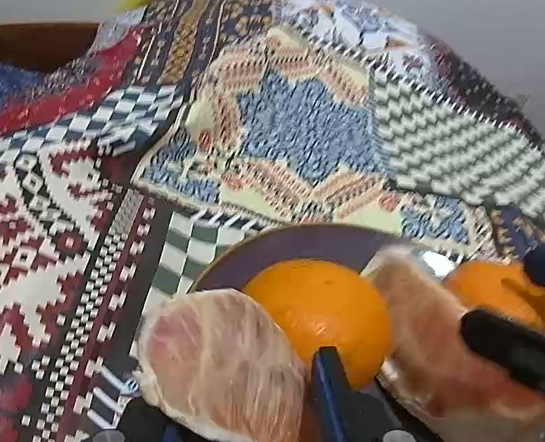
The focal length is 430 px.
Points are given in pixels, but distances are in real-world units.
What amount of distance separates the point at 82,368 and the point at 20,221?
0.079m

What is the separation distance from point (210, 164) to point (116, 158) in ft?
0.227

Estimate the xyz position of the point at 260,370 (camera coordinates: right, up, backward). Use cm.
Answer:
(-0.3, -3.7, -10.0)

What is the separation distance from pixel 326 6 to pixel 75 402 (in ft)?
1.517

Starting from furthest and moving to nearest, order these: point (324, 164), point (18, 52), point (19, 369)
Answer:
point (18, 52), point (324, 164), point (19, 369)

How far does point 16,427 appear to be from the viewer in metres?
0.119

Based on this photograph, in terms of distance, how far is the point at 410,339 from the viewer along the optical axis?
174 millimetres

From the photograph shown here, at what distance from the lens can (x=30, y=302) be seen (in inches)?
5.98

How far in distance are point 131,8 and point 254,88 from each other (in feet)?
3.559

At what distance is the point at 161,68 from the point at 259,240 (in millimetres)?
261

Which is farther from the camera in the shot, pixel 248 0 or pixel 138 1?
pixel 138 1

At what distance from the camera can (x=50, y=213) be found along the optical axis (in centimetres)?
18.6

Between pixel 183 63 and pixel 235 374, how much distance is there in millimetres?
368

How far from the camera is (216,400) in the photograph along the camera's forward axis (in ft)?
0.287

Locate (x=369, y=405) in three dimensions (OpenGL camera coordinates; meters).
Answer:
(0.023, -0.042, -0.089)

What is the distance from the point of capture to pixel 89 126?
30.7 cm

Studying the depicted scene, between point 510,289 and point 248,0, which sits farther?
point 248,0

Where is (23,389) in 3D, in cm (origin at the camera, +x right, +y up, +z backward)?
(-9.2, -6.1, -12.9)

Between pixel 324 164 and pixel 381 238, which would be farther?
pixel 324 164

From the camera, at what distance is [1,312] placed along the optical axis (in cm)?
14.4

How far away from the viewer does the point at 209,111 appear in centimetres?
28.7

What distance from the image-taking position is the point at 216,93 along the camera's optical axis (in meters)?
0.300

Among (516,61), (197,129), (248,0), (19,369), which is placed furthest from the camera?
(516,61)
